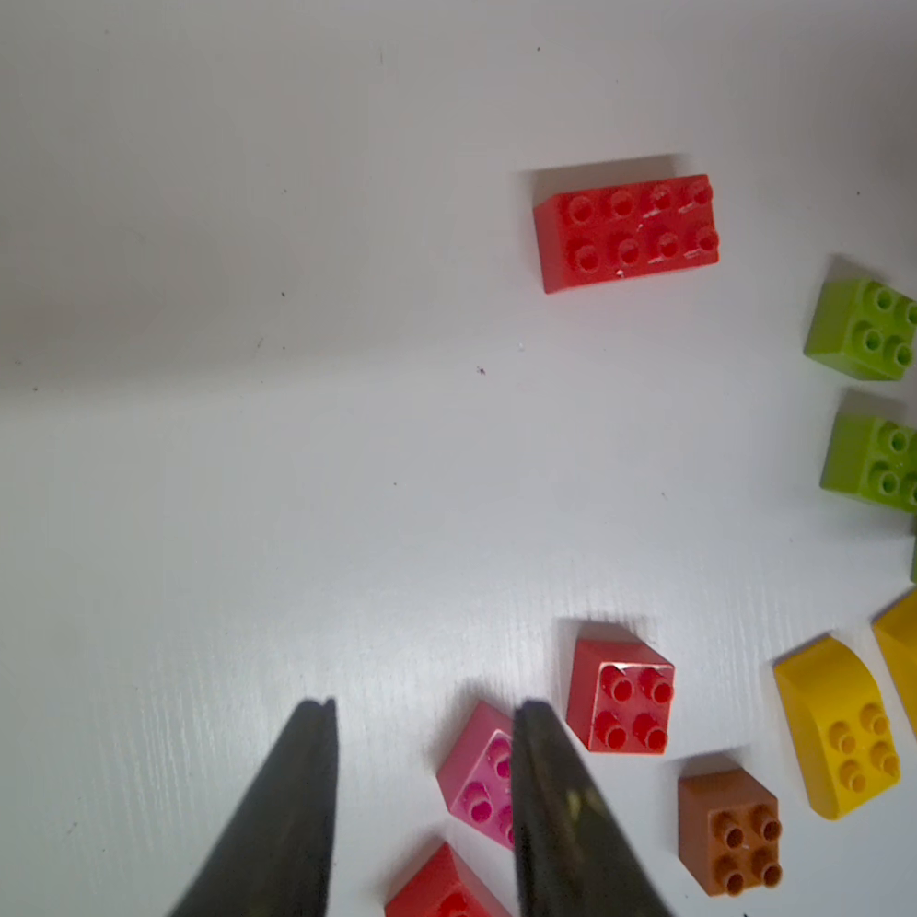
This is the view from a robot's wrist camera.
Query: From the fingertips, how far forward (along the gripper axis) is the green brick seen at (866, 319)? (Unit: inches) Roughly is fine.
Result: 7
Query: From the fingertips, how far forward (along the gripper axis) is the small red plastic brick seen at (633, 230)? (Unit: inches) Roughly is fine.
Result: 6
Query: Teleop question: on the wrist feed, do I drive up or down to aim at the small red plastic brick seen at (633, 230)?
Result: up
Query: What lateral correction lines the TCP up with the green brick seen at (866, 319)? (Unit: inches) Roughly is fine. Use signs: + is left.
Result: -7
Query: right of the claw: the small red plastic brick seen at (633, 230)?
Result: yes
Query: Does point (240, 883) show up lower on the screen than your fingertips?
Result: yes
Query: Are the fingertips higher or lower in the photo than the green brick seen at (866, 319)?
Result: lower
